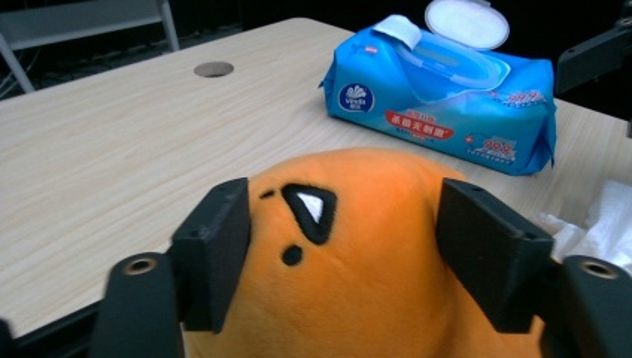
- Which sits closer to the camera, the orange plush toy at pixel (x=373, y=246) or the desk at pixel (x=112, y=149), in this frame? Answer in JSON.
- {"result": "orange plush toy"}
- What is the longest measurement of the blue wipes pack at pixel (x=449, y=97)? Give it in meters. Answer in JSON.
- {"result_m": 0.193}
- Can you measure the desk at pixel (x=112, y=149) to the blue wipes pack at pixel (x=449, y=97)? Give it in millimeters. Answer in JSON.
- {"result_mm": 294}
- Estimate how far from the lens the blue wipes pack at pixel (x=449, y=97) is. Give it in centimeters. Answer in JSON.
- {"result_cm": 26.6}
